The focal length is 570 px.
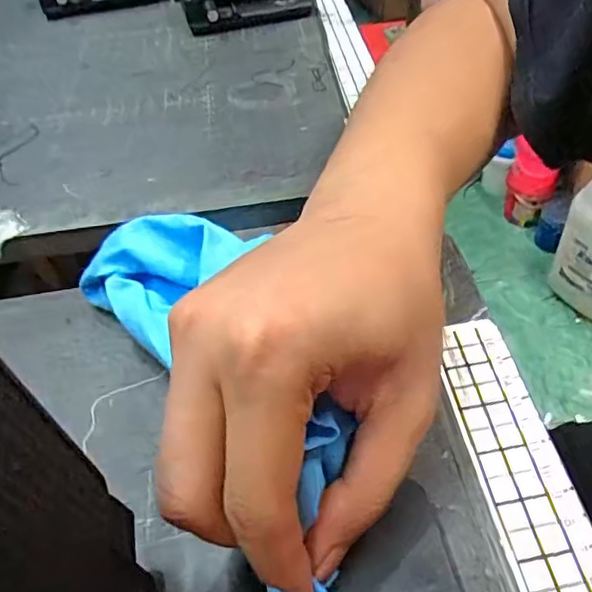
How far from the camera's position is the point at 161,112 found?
405 millimetres

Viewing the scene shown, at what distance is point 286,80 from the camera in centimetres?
41.7

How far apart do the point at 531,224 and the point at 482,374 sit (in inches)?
50.31

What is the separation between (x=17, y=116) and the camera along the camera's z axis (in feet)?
1.345

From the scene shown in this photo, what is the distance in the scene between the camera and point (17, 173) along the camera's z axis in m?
0.365

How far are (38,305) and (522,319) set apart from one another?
3.881 ft

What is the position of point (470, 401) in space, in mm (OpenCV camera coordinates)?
(73, 43, 231)

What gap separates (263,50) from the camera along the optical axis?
1.483ft

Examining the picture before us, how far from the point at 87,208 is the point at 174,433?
21.3cm

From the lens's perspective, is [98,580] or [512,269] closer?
[98,580]

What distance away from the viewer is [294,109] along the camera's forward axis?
0.393 m

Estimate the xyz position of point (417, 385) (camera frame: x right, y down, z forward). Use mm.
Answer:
(39, 28, 178)

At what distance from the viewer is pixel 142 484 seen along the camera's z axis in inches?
8.85

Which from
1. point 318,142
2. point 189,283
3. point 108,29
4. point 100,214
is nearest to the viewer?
point 189,283

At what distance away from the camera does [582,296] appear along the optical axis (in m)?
1.222

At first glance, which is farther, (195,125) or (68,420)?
(195,125)

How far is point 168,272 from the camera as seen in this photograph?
0.893ft

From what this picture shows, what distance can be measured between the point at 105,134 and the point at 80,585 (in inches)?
11.66

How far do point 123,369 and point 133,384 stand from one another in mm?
10

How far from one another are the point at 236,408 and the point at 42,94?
1.202 ft

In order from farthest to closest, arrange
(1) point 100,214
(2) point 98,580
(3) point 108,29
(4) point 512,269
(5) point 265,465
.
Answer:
(4) point 512,269 > (3) point 108,29 > (1) point 100,214 > (2) point 98,580 > (5) point 265,465

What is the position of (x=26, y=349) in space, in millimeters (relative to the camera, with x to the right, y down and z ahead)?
(-123, 24, 274)

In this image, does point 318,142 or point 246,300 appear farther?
point 318,142
